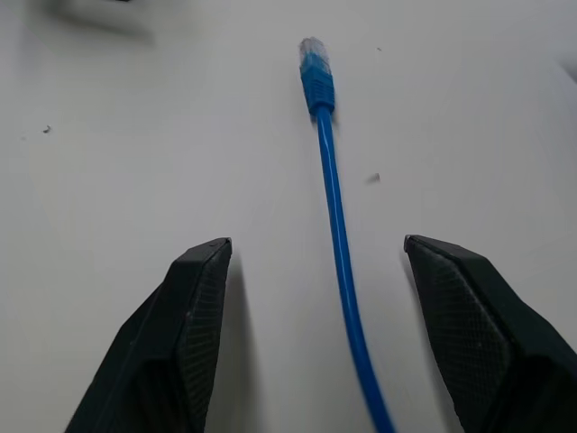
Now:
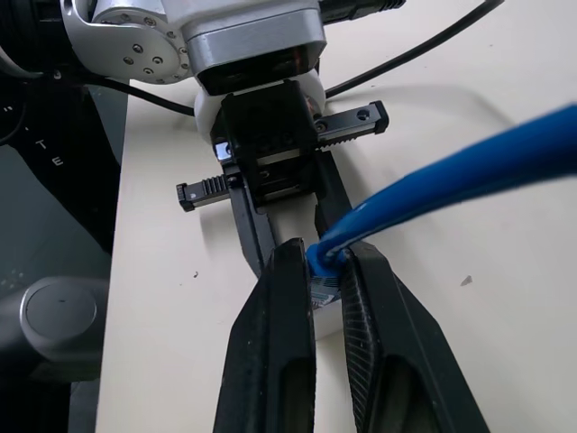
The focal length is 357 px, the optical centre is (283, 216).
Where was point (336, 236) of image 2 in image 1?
on the gripper
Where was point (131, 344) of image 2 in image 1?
out of view
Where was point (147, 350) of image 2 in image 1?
out of view
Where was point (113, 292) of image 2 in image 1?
out of view
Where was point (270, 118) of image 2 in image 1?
out of view
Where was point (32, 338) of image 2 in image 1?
out of view
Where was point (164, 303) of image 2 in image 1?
out of view
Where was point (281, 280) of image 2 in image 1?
on the gripper
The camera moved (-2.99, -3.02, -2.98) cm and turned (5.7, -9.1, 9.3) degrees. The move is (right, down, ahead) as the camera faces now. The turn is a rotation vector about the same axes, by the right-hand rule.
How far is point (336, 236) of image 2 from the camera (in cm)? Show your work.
Same point in image 1: it moves with the camera, so can't triangulate
Depth by eye ≈ 6.9 cm
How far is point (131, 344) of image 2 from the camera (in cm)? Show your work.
Same point in image 1: out of view, so can't triangulate
Depth by eye ≈ 16.3 cm
